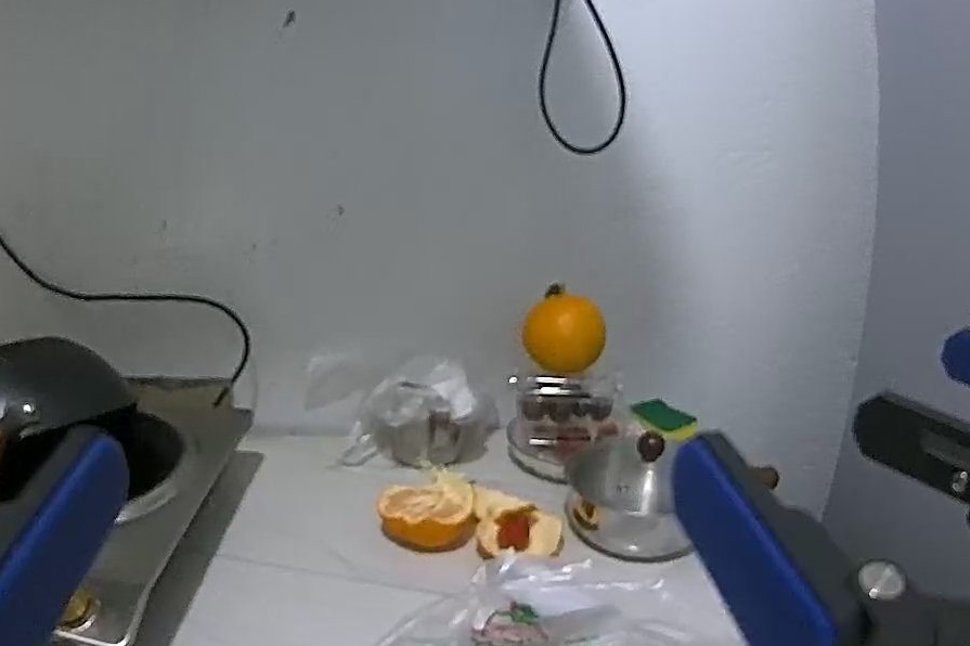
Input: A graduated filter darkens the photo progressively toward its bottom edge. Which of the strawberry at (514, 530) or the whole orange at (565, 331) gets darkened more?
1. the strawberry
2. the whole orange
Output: 1. the strawberry
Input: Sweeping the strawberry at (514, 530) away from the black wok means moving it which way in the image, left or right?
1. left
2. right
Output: 2. right
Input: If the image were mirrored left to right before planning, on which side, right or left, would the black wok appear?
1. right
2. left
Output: 1. right
